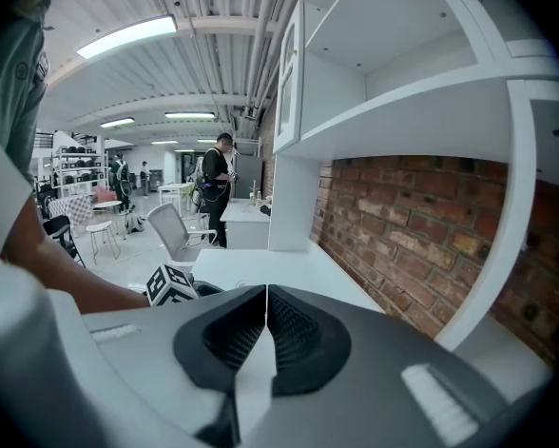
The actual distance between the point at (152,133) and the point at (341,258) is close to 5536 millimetres.
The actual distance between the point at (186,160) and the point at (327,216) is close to 4461 millimetres.
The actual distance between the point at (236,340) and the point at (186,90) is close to 3972 millimetres.
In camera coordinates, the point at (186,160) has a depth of 3535 millimetres.
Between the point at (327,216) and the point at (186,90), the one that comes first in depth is the point at (327,216).
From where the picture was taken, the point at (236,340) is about 76 millimetres away.
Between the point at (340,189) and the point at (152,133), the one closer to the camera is the point at (340,189).
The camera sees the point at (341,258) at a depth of 668 millimetres.
